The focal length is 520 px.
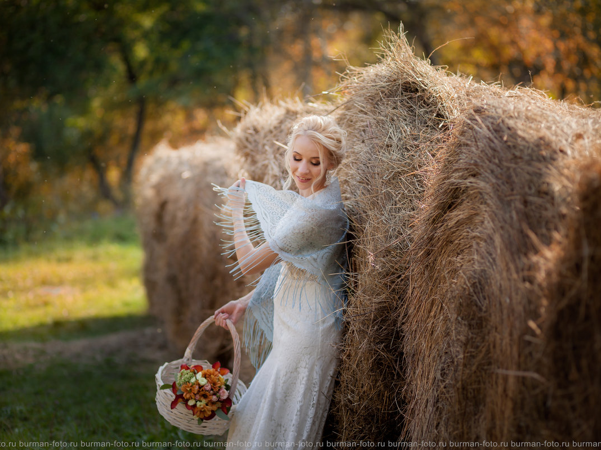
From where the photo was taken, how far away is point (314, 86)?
55.9ft

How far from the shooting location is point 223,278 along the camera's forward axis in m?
5.55

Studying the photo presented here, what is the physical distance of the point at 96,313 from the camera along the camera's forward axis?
8616mm

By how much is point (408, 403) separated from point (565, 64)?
1120cm

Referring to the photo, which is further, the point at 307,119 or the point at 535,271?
the point at 307,119

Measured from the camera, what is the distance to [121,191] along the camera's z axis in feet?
74.9

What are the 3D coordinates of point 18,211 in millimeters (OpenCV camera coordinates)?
(-7020, -345, 13175)

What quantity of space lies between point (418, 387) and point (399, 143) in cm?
152

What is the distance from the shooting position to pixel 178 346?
6579 millimetres

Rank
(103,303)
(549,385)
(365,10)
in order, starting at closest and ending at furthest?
(549,385) → (103,303) → (365,10)

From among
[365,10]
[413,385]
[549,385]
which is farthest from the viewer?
[365,10]

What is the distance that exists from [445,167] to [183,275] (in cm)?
439

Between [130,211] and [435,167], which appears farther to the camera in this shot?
[130,211]

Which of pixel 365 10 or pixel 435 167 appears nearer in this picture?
pixel 435 167

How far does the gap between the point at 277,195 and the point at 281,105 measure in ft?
7.00

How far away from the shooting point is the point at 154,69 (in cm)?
1993

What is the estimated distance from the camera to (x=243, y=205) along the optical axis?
3.28 m

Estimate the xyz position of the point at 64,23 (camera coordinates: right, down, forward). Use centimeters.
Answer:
(-677, -580, 1515)

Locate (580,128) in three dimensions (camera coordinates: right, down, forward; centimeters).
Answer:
(117, -40, 217)

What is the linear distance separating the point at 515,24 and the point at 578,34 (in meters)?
2.05

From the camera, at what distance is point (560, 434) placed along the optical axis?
6.07ft

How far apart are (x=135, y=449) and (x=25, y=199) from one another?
15021mm

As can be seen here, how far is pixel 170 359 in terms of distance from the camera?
6.64m
